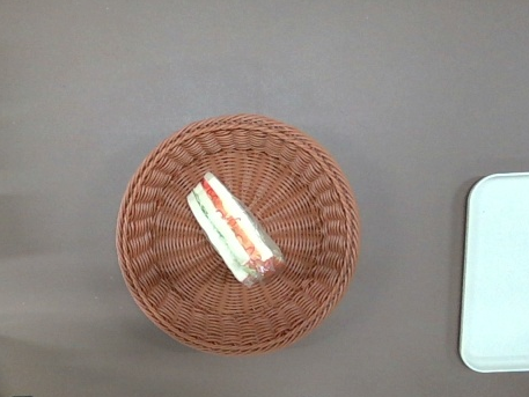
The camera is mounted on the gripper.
Suppose the photo fades out column by column, beginning on the right. Is the tray near x=516, y=311 gone before the middle of the picture?
Answer:
yes
If I flick the tray near x=516, y=311 sideways toward whichever left-or-right border of the image is farthest, does it go left or right?
Answer:
left
